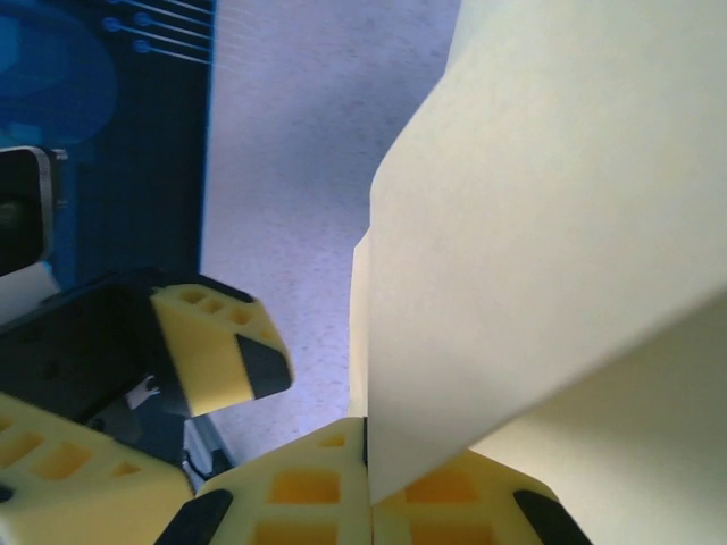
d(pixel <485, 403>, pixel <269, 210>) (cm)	40.8
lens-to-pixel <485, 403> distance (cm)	6.1
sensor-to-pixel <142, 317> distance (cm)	17.7
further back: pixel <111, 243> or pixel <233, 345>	pixel <111, 243>
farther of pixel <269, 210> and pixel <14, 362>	pixel <269, 210>
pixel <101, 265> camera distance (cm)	66.2
